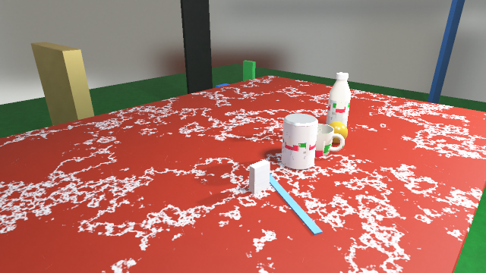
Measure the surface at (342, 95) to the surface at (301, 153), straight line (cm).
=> 25.0
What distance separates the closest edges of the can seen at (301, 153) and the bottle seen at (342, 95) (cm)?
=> 16.7
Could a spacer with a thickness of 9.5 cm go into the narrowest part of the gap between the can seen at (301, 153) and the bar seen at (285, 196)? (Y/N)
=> N
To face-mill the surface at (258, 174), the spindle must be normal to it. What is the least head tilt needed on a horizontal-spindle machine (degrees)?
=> 0
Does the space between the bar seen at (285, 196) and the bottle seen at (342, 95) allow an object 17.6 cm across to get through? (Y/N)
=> Y
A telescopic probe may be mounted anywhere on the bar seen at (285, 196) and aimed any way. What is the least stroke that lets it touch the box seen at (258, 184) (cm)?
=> 0.8
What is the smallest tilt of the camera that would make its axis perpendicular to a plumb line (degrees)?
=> 23
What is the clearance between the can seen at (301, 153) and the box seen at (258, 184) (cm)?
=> 8.6
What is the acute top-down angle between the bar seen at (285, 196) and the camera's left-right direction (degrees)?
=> 70
